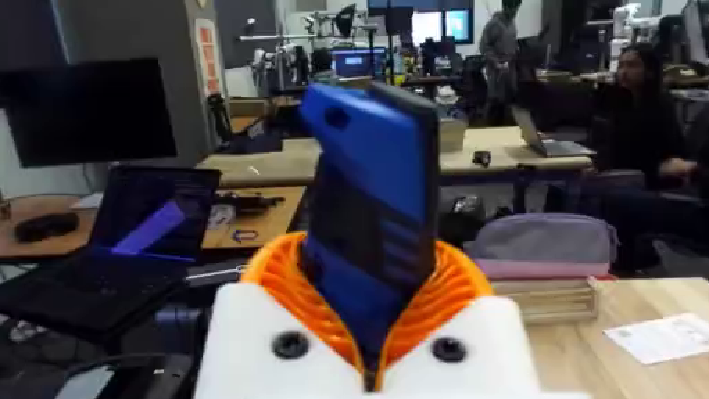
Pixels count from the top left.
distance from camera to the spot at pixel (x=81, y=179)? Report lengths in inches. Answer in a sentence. From the lens, the spot at pixel (x=81, y=179) is about 100.1 in away.
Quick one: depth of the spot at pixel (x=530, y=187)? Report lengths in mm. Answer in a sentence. The spot at pixel (x=530, y=187) sits 2536 mm from the camera.
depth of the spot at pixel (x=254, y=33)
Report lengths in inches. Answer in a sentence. Seen from the camera, the spot at pixel (x=254, y=33) lies at a depth of 185.3 in.
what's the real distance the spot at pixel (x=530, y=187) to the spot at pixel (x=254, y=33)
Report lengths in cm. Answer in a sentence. Measured in 3D, the distance from the spot at pixel (x=530, y=187) to the spot at pixel (x=254, y=33) is 318.0 cm.
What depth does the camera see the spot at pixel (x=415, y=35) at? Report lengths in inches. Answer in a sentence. The spot at pixel (x=415, y=35) has a depth from the camera of 228.5 in.
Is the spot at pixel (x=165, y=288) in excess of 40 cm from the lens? Yes.
